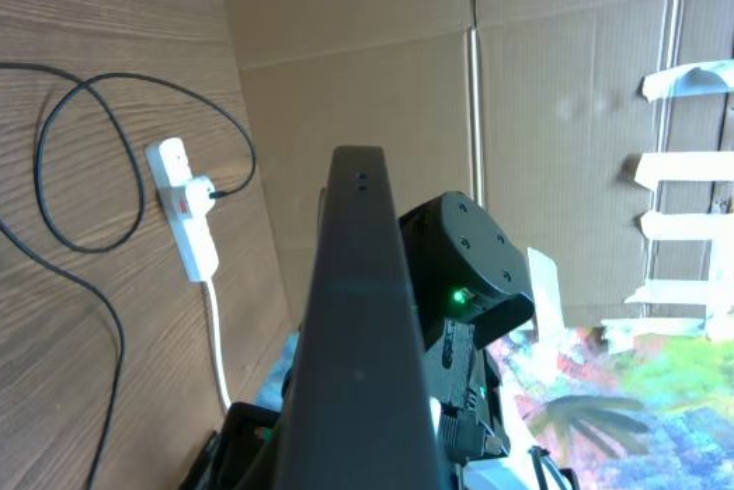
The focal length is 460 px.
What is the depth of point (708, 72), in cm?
73.4
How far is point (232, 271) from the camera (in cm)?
80.5
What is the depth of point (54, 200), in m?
0.445
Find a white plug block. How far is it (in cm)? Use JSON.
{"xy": [185, 190], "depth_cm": 59.3}
